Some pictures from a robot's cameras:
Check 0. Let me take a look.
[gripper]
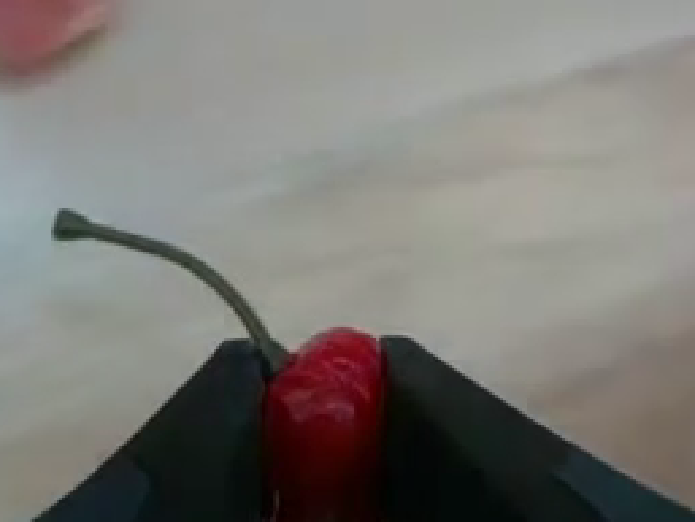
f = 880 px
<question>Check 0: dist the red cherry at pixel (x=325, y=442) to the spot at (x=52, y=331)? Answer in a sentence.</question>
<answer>distance from the red cherry at pixel (x=325, y=442) to the spot at (x=52, y=331) is roughly 5.8 cm</answer>
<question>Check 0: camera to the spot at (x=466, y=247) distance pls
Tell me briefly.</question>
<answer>The depth of the spot at (x=466, y=247) is 15.9 cm.</answer>
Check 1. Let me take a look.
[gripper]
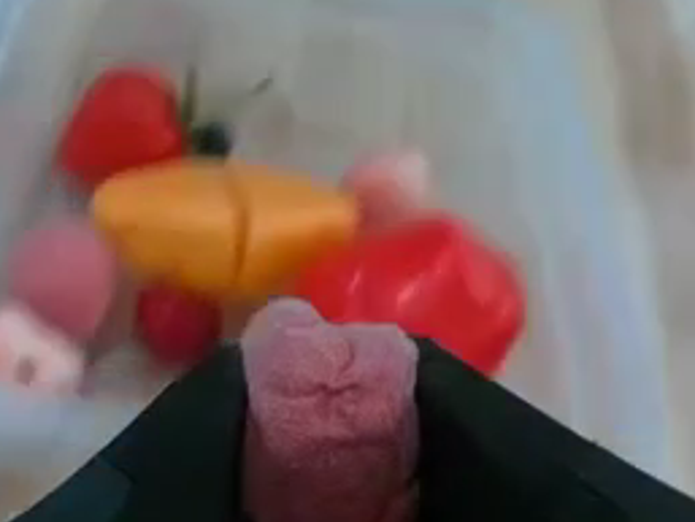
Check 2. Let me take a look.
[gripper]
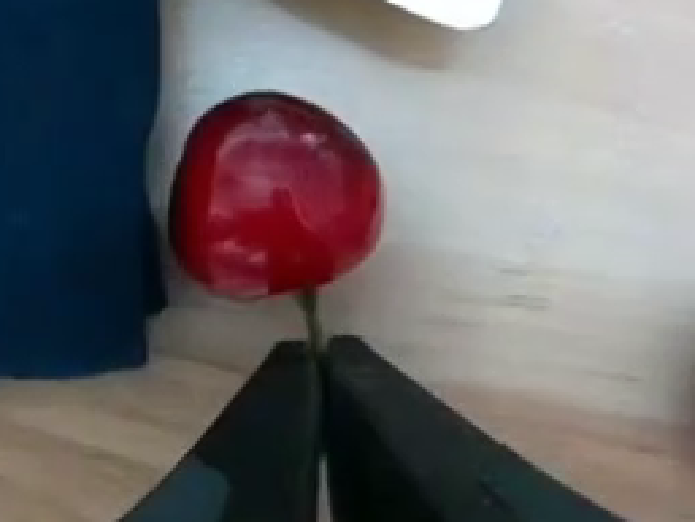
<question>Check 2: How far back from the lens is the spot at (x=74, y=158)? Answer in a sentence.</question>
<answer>Seen from the camera, the spot at (x=74, y=158) lies at a depth of 9.0 cm.</answer>
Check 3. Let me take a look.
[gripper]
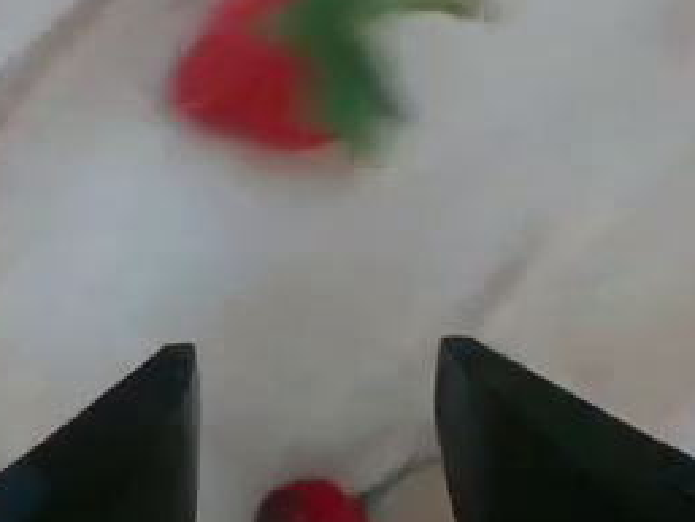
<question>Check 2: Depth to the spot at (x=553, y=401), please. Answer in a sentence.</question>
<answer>The photo places the spot at (x=553, y=401) at a depth of 11.5 cm.</answer>
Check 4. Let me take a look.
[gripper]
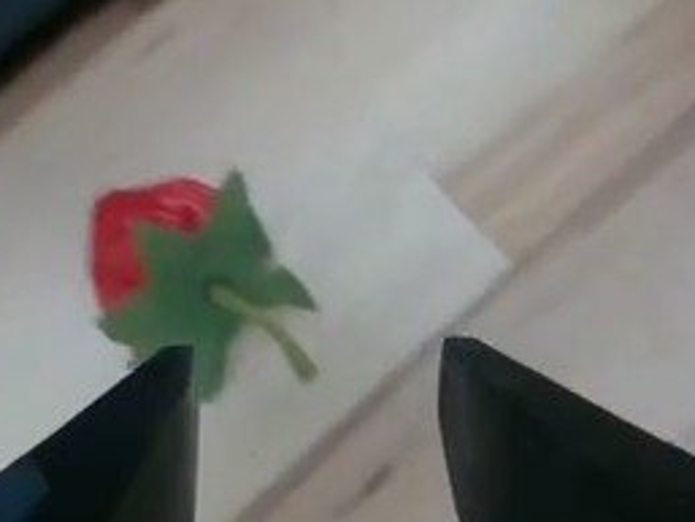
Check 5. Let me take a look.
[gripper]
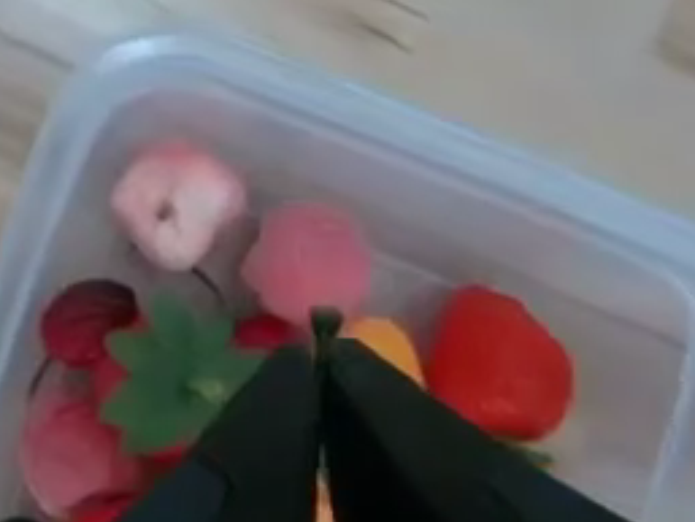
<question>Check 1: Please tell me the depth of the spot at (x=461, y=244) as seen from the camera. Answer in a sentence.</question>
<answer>The distance from the camera to the spot at (x=461, y=244) is 22.3 cm.</answer>
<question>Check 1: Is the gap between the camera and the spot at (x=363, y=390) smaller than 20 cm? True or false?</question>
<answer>true</answer>
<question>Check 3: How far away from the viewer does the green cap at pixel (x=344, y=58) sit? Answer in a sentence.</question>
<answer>From the look of it, the green cap at pixel (x=344, y=58) is 13.1 cm from the camera.</answer>
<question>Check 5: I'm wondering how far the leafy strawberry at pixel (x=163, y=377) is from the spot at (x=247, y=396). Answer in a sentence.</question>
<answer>A string stretched from the spot at (x=247, y=396) to the leafy strawberry at pixel (x=163, y=377) would measure 10.6 cm.</answer>
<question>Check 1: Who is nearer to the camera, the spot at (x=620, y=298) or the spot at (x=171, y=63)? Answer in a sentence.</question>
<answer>Looking at the spot at (x=620, y=298) and the spot at (x=171, y=63), the camera sits closer to the spot at (x=620, y=298).</answer>
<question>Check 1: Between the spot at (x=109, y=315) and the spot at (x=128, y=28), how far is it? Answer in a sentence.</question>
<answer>The distance from the spot at (x=128, y=28) to the spot at (x=109, y=315) is 9.5 cm.</answer>
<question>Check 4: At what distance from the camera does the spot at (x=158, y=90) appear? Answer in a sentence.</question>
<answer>The estimated depth of the spot at (x=158, y=90) from the camera is 17.3 cm.</answer>
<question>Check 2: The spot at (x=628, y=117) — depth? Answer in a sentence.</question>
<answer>From the look of it, the spot at (x=628, y=117) is 11.4 cm from the camera.</answer>
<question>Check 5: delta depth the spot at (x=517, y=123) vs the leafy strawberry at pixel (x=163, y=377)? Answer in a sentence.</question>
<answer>The spot at (x=517, y=123) is more remote from the camera than the leafy strawberry at pixel (x=163, y=377) by 7.0 cm.</answer>
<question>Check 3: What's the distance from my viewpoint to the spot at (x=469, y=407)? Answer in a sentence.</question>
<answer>The camera is separated from the spot at (x=469, y=407) by 9.6 cm.</answer>
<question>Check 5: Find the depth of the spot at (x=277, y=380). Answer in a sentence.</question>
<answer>Measured from the camera, the spot at (x=277, y=380) is 9.3 cm away.</answer>
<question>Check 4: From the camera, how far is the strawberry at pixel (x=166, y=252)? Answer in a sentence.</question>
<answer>Along the camera's viewing axis, the strawberry at pixel (x=166, y=252) is 15.9 cm out.</answer>
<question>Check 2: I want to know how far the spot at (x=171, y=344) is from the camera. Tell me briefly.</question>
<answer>The camera depth at the spot at (x=171, y=344) is 11.0 cm.</answer>
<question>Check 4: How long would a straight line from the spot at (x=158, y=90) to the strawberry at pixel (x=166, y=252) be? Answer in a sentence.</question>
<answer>A string stretched from the spot at (x=158, y=90) to the strawberry at pixel (x=166, y=252) would measure 3.6 cm.</answer>
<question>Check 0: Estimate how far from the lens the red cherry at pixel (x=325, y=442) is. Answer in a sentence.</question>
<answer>The camera sees the red cherry at pixel (x=325, y=442) at a depth of 9.2 cm.</answer>
